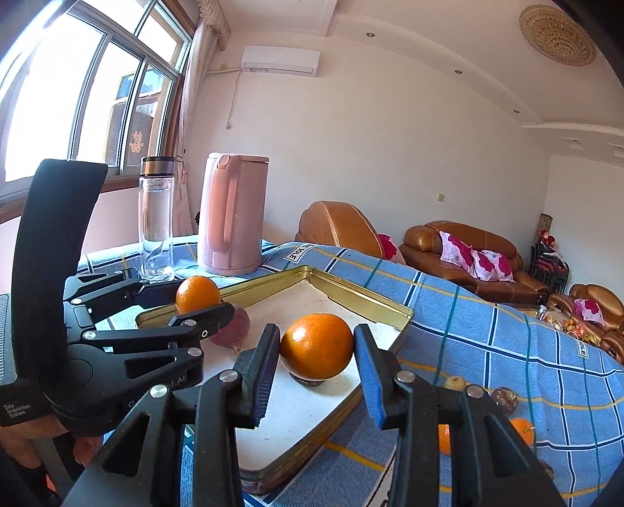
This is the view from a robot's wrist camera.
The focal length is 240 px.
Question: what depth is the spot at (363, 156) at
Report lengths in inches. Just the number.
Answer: 91.4

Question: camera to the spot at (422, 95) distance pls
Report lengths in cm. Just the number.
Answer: 207.6

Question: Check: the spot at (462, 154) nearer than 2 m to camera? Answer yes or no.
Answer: no

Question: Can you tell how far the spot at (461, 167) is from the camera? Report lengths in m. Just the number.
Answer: 2.415

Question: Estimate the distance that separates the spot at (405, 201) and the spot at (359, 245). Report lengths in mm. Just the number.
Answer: 1618

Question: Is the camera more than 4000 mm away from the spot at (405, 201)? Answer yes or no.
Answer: no

